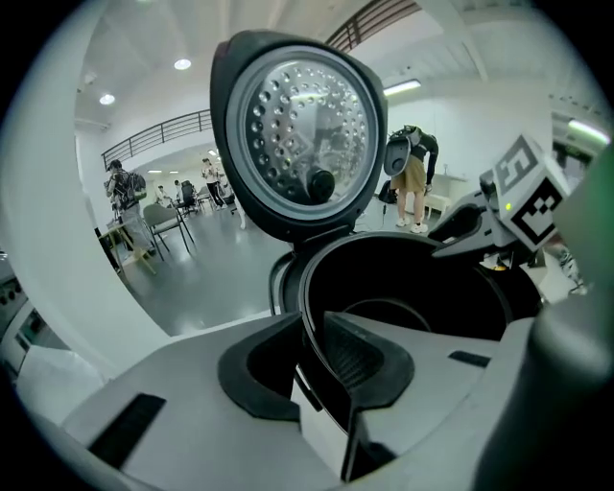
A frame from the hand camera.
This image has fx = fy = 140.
What is the distance between the camera and the surface at x=248, y=296? Roughly is fine.
44 inches
which one is more distant the surface at x=304, y=173 or the surface at x=195, y=306
The surface at x=195, y=306
Depth reading at the surface at x=211, y=236? Roughly is fine.
83 inches
